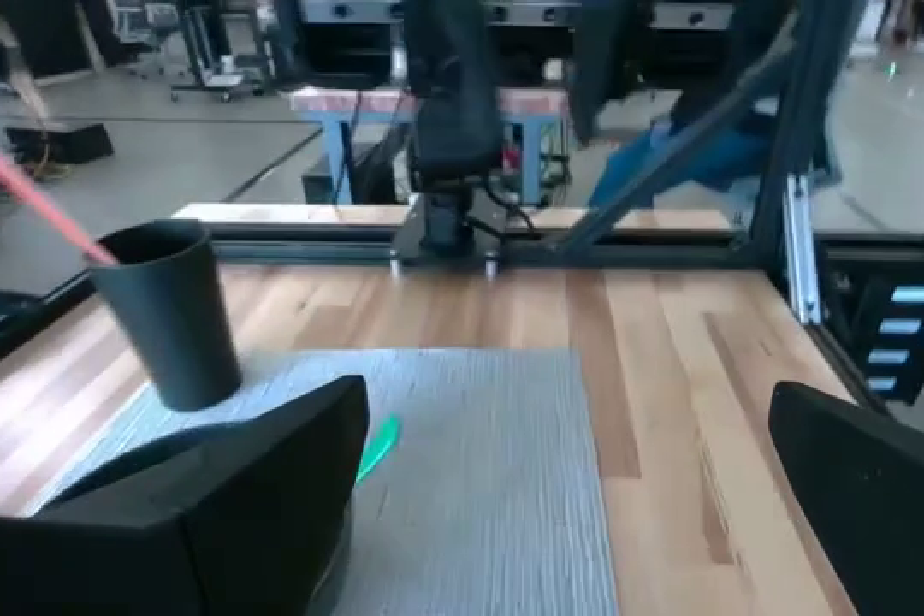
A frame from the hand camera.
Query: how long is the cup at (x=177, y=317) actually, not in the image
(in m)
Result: 0.144
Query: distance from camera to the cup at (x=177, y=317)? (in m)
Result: 0.386
